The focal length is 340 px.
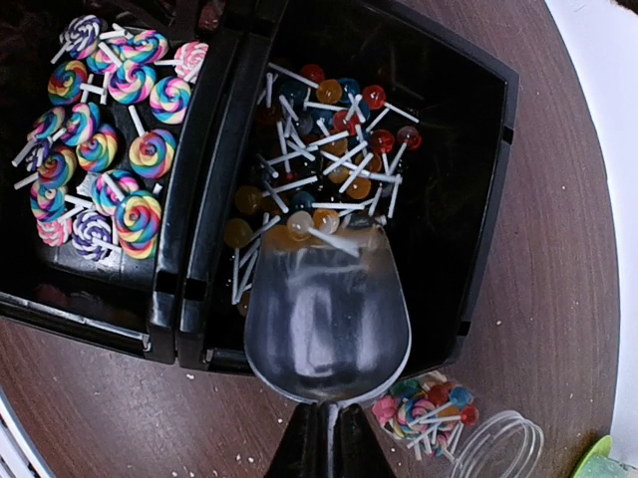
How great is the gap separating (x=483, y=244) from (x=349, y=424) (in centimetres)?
10.0

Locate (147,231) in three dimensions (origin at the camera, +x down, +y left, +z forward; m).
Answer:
(-0.003, 0.086, 0.149)

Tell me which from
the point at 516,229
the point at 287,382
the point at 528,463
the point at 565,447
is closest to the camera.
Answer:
the point at 287,382

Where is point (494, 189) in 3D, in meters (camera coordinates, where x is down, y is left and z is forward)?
(-0.021, -0.076, 0.137)

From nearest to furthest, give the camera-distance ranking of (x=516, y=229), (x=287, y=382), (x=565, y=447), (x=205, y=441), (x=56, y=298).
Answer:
(x=287, y=382), (x=56, y=298), (x=205, y=441), (x=516, y=229), (x=565, y=447)

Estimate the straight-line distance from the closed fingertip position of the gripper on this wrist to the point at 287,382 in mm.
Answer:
17

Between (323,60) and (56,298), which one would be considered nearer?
(56,298)

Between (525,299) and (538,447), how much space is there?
0.757 ft

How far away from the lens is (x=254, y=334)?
0.353 feet

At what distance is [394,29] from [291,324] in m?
0.126

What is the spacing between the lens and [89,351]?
0.582 ft

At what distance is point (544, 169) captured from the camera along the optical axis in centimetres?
30.4

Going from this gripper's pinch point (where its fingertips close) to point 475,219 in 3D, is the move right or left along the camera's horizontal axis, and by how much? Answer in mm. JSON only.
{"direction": "right", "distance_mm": 66}

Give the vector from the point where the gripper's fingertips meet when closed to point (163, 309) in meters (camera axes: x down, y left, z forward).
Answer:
(-0.031, 0.053, 0.007)

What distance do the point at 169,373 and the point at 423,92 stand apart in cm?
23.5

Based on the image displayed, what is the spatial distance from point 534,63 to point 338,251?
359mm

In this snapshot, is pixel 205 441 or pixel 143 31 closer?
pixel 143 31

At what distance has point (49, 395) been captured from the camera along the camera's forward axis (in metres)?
0.165

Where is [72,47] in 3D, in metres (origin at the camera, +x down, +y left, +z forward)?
(-0.099, 0.131, 0.122)

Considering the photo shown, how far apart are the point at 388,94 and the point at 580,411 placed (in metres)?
0.515

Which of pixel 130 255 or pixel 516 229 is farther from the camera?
pixel 516 229

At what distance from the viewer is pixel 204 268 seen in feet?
0.333

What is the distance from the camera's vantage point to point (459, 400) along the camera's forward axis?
19.4 centimetres

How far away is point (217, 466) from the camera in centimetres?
20.3

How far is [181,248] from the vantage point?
99 millimetres

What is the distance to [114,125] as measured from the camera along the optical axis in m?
0.148

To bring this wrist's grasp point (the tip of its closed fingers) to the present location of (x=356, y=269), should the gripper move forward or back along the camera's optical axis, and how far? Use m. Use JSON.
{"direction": "forward", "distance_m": 0.046}
